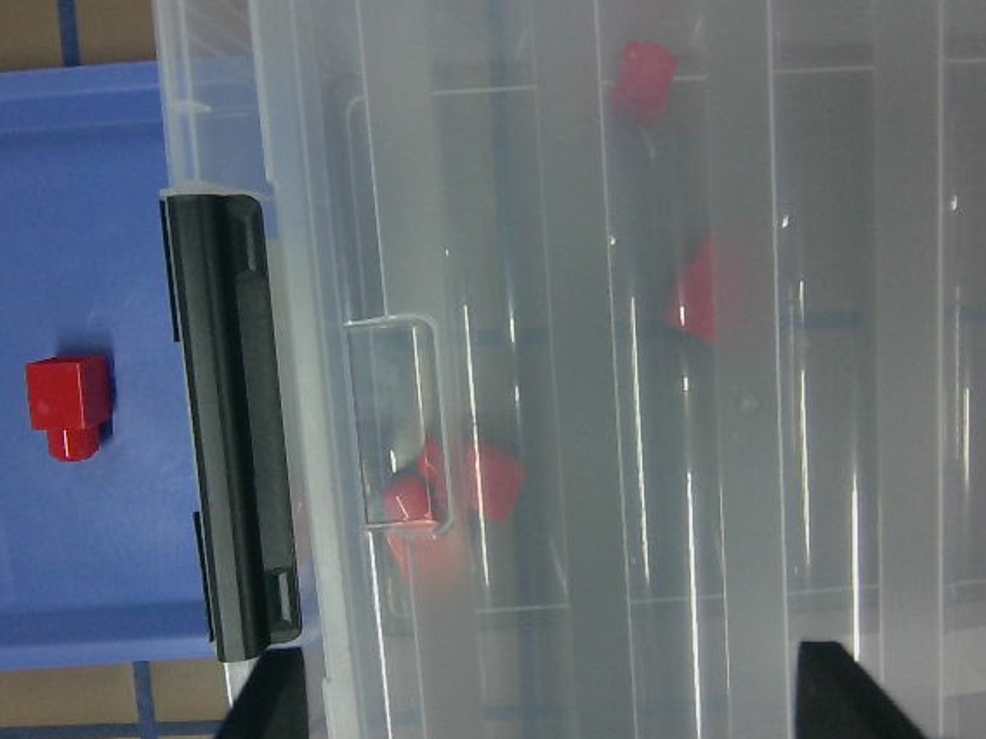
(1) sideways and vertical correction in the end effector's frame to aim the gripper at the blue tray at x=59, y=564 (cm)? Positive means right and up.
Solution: -27.1, -9.5
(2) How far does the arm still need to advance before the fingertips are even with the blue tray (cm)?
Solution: 31.5
